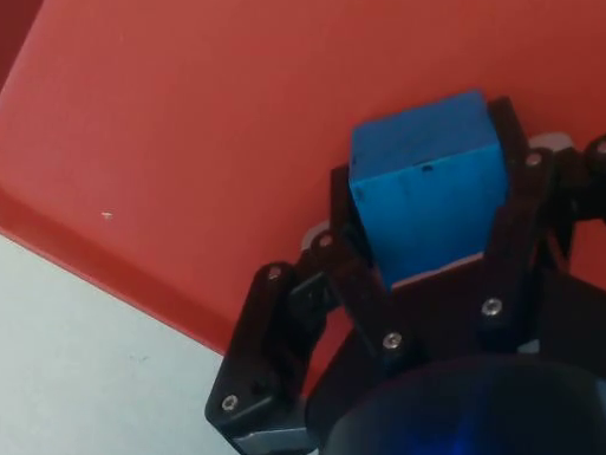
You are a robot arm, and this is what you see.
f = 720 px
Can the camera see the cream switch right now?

No.

